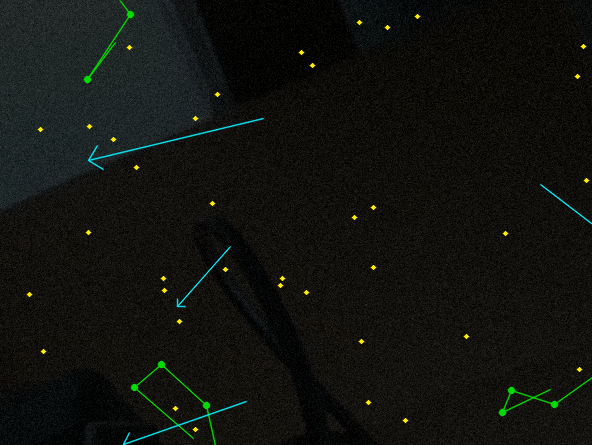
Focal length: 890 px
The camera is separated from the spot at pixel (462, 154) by 108.0 cm.
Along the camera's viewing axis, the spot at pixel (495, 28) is 110.6 cm out.
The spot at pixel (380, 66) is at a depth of 110.9 cm.
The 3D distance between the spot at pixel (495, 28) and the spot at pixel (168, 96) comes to 38.9 cm.
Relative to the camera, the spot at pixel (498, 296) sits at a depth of 104.6 cm.
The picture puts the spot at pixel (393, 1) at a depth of 114.8 cm.
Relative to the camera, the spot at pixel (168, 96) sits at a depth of 100.9 cm.
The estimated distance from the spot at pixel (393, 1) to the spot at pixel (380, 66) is 9.4 cm.
